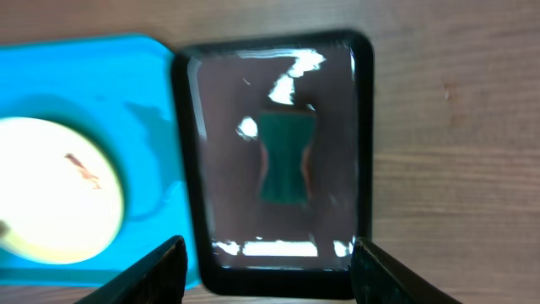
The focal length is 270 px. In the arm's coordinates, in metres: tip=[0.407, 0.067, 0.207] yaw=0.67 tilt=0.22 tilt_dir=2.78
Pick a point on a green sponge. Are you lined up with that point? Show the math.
Green sponge: pixel (285, 127)
Where the gripper would land: (291, 138)
Offset right in the image ≈ -0.006 m
Offset up in the image ≈ 0.011 m
Image right, in the arm's axes = (cos(yaw), sin(yaw)) = (cos(0.67), sin(0.67)) = (0.784, 0.621)
Image up, in the arm's axes = (-sin(yaw), cos(yaw)) = (-0.621, 0.784)
Move = offset right × image right + offset up × image up = -0.006 × (0.784, 0.621) + 0.011 × (-0.621, 0.784) = (-0.012, 0.005) m
Goal = tip + move = (0.407, 0.067) + (-0.012, 0.005) = (0.395, 0.072) m
Distance to move = √((-0.012)² + 0.005²) = 0.013 m
Lined up (within 0.02 m)? 0.013 < 0.02, so yes
